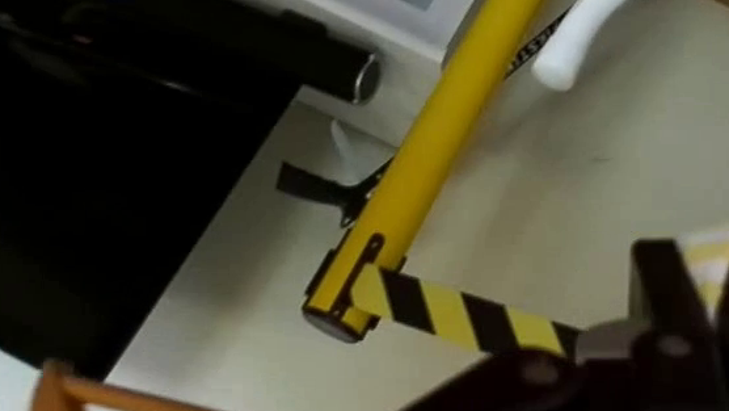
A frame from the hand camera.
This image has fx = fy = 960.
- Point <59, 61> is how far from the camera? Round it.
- 169 cm
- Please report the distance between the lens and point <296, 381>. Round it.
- 153 cm
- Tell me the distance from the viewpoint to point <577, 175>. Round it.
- 164 cm
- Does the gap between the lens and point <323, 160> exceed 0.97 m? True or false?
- True
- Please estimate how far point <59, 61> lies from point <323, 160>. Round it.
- 49 cm
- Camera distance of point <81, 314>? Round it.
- 151 cm
